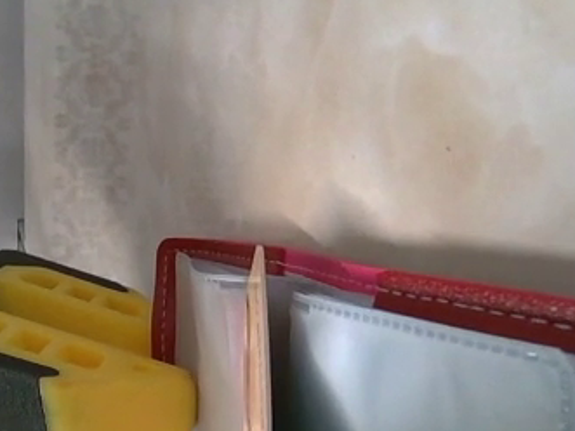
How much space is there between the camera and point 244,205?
15.9cm

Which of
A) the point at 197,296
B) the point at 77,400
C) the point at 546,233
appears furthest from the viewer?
the point at 197,296

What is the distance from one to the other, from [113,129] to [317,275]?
0.181 m

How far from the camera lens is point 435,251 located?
0.319 feet

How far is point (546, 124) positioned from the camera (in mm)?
80

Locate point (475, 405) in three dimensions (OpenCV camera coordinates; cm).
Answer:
(2.2, 2.2, 7.8)

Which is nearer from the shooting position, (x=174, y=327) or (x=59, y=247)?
(x=174, y=327)

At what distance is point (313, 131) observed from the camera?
0.130m

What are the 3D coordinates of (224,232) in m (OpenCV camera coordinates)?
(-0.016, 0.004, 0.170)

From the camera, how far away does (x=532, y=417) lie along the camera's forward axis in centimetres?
7.0

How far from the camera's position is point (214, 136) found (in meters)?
0.176

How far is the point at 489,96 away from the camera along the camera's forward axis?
0.089 m

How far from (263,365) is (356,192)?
33mm

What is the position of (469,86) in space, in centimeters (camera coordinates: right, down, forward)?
(2.4, -1.7, 9.2)

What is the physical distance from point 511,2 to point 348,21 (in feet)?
0.123

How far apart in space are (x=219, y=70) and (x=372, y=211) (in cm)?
7.5

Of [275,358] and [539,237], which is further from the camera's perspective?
[275,358]

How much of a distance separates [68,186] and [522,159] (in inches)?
13.16

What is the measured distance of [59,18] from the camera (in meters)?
0.391

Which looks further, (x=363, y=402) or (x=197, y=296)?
(x=197, y=296)

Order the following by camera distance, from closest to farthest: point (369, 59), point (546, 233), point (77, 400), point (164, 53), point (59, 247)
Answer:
1. point (546, 233)
2. point (369, 59)
3. point (77, 400)
4. point (164, 53)
5. point (59, 247)

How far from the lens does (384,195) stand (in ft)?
0.357

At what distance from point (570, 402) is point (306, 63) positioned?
0.275 feet
